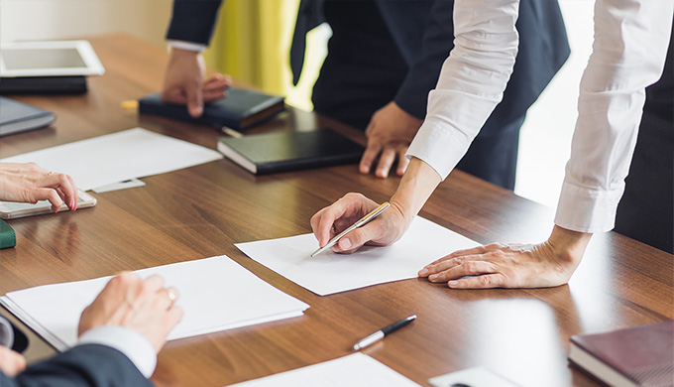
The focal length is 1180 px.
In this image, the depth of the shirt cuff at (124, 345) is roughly 119 centimeters.
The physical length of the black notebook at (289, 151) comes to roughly 23 centimeters.
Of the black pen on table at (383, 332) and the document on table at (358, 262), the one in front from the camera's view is the black pen on table.
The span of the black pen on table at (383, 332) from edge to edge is 1 centimeter.
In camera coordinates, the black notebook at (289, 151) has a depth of 191 centimeters.
